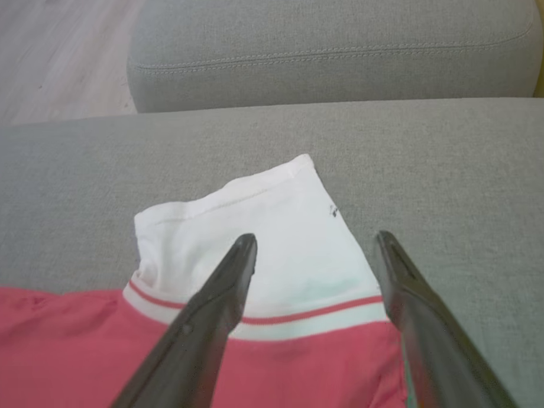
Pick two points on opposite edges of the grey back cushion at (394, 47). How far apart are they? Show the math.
Actual size ≈ 52.6 cm
Opposite edges: (130, 47), (542, 47)
Size in pixels = 542 - 130 = 412 px
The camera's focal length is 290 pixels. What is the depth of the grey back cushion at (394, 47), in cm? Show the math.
Distance = focal length · actual size / size in pixels = 290 · 52.6 / 412 = 37.0 cm
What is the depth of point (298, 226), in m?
0.195
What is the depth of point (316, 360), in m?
0.157
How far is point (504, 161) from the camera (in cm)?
21.0
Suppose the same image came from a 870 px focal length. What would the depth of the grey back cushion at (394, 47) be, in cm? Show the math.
Distance = focal length · actual size / size in pixels = 870 · 52.6 / 412 = 111.1 cm
